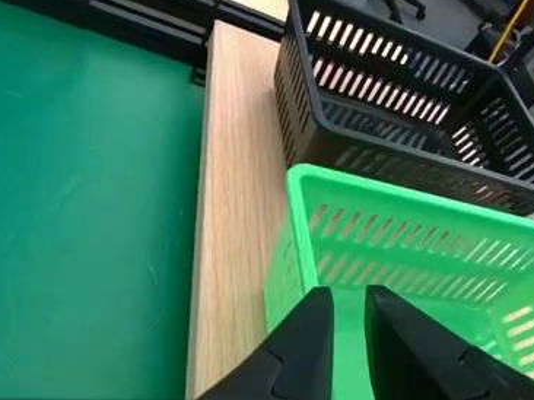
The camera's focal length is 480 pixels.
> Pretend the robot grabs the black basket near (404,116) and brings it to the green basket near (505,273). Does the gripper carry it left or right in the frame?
Right
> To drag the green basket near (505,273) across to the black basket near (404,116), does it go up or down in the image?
Up
